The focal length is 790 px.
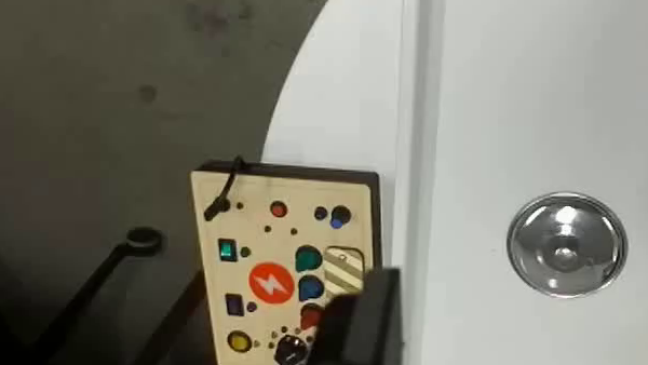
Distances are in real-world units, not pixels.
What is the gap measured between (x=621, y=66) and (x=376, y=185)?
210 mm

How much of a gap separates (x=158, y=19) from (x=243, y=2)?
0.169 meters

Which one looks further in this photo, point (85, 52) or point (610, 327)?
point (85, 52)

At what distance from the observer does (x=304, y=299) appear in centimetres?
69.2

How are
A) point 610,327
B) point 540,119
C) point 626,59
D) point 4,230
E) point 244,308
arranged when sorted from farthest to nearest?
point 4,230 > point 244,308 > point 610,327 > point 540,119 > point 626,59

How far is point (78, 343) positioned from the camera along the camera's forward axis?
191.0cm

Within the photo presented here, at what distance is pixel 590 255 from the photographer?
60.0 centimetres

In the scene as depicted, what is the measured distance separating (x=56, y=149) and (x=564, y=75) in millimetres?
1327

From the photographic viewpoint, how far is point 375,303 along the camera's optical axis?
0.454 feet

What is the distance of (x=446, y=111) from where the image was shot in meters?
0.598

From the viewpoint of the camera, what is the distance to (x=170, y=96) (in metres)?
1.548

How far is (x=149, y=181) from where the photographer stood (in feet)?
5.424

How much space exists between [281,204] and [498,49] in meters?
0.216

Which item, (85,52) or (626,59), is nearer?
(626,59)

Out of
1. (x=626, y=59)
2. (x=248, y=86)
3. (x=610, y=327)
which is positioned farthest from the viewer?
(x=248, y=86)

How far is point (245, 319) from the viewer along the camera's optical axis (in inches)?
28.48

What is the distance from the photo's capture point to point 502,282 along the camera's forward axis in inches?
25.16

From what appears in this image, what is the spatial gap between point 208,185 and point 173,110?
921 mm

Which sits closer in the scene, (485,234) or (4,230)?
(485,234)

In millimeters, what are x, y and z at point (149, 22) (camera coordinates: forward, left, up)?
(1494, 300, 284)

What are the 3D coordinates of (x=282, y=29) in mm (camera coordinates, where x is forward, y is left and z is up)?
(1415, 67, 264)

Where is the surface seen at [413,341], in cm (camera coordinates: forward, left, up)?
(69.1, -7.8, -14.0)
